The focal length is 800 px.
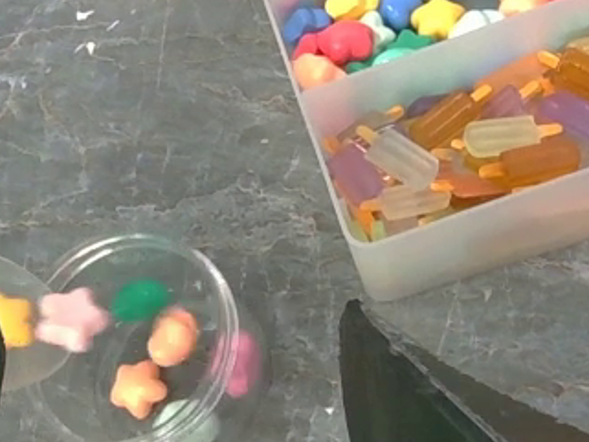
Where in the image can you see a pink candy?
(70, 318)

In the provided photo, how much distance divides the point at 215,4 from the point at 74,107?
9.1cm

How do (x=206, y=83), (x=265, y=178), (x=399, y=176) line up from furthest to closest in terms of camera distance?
1. (x=206, y=83)
2. (x=265, y=178)
3. (x=399, y=176)

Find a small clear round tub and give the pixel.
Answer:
(197,285)

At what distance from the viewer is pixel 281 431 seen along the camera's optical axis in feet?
1.02

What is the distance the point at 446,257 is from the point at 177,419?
0.384 ft

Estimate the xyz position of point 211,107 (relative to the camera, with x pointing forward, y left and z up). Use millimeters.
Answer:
(387, 41, 55)

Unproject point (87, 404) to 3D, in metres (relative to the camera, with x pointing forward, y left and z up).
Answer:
(0.317, 0.086, -0.076)

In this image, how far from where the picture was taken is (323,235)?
1.135 ft

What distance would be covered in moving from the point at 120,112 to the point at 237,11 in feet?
0.26

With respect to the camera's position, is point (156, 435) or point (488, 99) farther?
point (488, 99)

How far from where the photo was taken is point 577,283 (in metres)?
0.32

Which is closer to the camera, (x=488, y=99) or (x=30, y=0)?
(x=488, y=99)

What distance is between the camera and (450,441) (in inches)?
3.59

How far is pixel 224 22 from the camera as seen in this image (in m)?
0.41

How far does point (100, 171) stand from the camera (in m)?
0.39

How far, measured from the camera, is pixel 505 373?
1.005 feet

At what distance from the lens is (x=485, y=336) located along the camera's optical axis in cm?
31.3

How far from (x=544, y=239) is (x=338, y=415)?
0.10 metres
